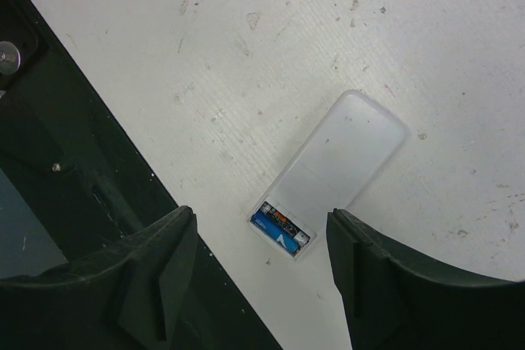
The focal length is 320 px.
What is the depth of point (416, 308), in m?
0.06
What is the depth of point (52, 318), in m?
0.05
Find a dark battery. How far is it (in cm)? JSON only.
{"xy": [282, 219], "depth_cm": 24.5}
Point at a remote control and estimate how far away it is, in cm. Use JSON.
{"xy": [340, 164], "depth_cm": 22.6}
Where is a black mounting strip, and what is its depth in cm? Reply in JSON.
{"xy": [100, 176], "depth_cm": 29.0}
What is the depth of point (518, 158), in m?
0.22
